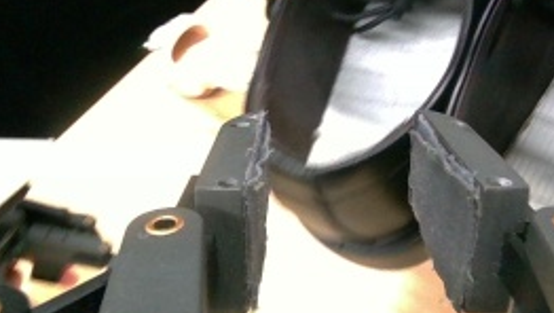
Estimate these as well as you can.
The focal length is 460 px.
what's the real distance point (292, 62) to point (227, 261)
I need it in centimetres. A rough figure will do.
13 centimetres or so.

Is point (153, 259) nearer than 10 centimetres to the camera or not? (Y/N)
Y

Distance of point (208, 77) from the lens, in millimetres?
About 478 millimetres.

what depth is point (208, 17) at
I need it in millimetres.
Estimated at 574 millimetres.

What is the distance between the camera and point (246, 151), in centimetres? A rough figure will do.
Looks like 8 centimetres.

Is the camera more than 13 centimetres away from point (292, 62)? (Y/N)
Y

